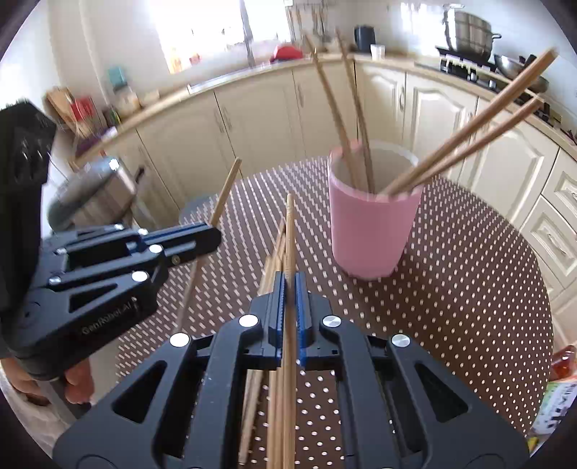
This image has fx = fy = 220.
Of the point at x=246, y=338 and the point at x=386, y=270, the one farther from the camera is the point at x=386, y=270.
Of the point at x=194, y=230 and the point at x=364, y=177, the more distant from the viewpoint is the point at x=364, y=177.
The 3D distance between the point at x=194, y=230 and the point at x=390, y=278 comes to 19.1 cm.
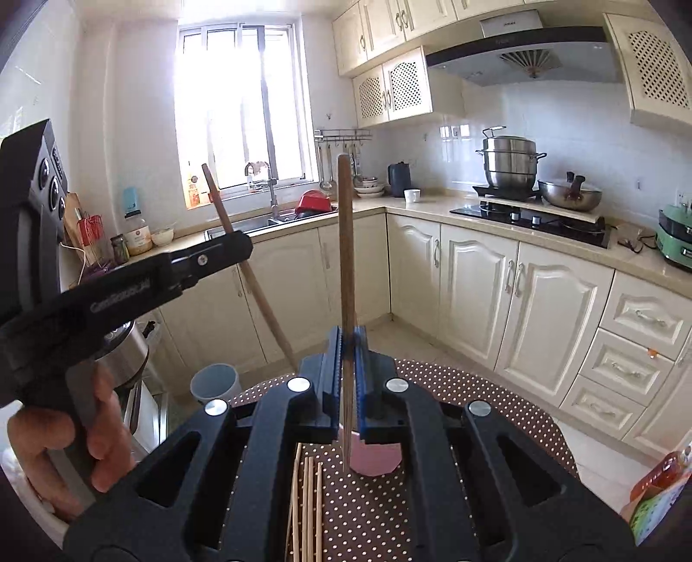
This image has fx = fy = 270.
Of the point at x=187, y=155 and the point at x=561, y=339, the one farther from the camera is the point at x=187, y=155.
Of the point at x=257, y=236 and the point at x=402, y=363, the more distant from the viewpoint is the point at x=257, y=236.
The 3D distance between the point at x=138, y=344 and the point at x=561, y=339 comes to 145.3 cm.
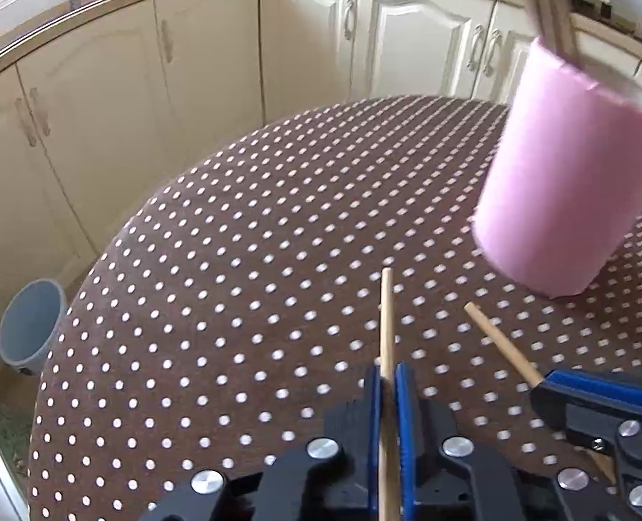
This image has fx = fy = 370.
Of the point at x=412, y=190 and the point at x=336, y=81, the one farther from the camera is the point at x=336, y=81.
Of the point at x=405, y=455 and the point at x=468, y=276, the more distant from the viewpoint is the point at x=468, y=276.
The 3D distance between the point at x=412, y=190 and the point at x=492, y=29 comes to 88.8 cm.
